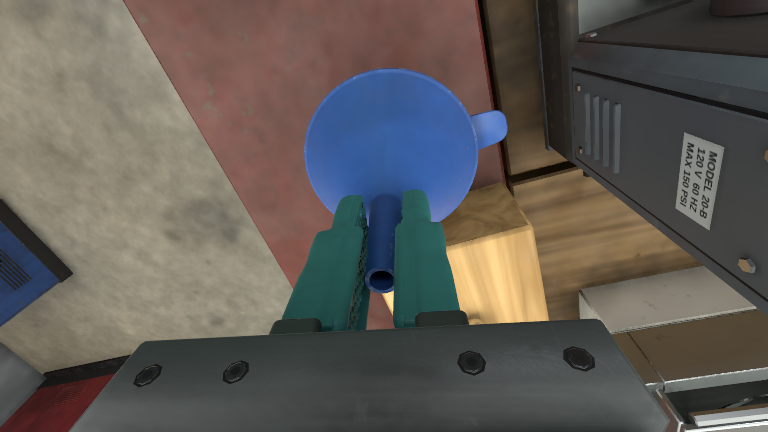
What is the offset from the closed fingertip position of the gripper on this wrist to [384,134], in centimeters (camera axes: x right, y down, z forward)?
(-0.1, -4.4, 2.0)

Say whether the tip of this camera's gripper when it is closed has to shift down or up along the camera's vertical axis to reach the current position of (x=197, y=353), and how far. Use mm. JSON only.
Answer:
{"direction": "down", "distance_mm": 26}

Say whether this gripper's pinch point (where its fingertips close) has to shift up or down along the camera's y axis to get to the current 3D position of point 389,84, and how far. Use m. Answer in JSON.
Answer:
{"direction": "up", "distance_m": 0.076}

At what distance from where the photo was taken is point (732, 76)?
13.3cm

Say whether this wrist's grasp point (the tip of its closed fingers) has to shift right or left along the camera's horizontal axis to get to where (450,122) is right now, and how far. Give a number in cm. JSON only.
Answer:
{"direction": "right", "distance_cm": 3.8}

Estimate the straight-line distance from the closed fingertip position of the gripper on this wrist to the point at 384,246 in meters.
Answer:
0.031

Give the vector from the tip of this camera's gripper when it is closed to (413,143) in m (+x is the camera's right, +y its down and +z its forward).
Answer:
(0.015, -0.039, 0.020)

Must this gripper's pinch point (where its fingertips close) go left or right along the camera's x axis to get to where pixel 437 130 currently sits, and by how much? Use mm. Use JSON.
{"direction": "right", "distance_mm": 29}

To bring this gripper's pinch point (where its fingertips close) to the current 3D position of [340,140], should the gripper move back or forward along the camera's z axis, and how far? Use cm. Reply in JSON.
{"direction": "forward", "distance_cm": 3.2}

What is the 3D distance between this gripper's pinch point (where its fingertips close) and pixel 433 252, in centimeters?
5.4

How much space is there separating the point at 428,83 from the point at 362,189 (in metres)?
0.078

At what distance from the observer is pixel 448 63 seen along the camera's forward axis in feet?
0.945

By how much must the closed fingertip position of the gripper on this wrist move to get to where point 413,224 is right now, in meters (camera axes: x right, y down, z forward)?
(0.010, 0.002, -0.036)

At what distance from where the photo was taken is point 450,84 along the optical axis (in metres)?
0.296

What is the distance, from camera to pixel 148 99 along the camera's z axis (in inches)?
48.70

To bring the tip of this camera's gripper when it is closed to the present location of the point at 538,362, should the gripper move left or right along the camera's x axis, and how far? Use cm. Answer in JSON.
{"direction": "right", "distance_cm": 2.5}

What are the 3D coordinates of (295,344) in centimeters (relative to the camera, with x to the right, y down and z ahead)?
(-1.8, 2.6, 6.6)

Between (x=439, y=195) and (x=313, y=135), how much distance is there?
3.41 inches

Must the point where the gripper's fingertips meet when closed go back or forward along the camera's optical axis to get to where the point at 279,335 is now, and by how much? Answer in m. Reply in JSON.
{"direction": "back", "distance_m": 0.085}
